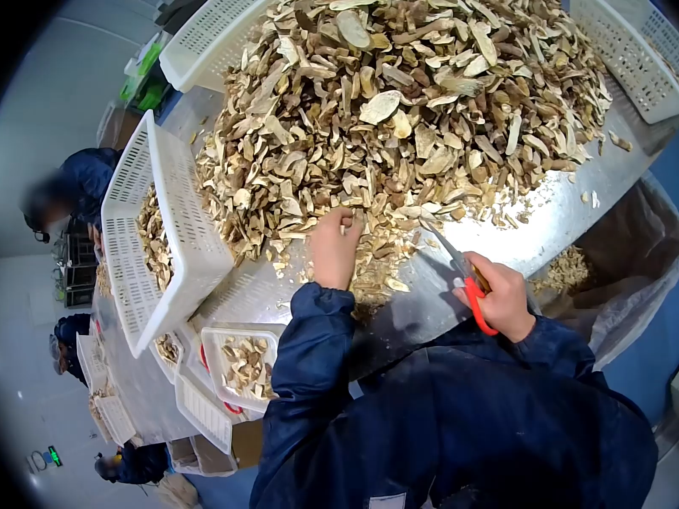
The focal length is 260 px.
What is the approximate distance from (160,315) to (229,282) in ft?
0.645

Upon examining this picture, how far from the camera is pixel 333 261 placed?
14.57 inches

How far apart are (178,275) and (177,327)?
0.386 m

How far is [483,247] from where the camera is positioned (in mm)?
365

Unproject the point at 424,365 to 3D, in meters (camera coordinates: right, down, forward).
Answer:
(0.097, 0.130, 0.273)

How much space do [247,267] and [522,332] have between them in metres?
0.529

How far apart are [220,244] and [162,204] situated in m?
0.181

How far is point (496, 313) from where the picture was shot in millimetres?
285

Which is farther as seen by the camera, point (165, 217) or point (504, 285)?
point (165, 217)

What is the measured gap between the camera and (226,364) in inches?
23.05

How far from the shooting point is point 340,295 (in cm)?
35.1

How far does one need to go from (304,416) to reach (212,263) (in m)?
0.346

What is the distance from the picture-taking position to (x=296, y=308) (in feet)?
1.205

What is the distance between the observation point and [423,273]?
401mm

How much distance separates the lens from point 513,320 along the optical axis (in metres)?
0.276

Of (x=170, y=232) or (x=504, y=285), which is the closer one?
(x=504, y=285)

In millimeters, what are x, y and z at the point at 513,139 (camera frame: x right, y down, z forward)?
(246, -173, 292)

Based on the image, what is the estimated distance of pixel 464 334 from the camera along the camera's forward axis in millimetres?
407

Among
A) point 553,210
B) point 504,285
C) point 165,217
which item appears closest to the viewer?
point 504,285

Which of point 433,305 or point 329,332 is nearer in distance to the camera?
point 329,332

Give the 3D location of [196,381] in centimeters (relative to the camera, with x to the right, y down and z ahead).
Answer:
(-46.7, 39.2, 66.8)

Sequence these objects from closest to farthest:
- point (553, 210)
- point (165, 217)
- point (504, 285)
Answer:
point (504, 285) < point (553, 210) < point (165, 217)

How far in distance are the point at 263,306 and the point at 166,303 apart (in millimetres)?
208
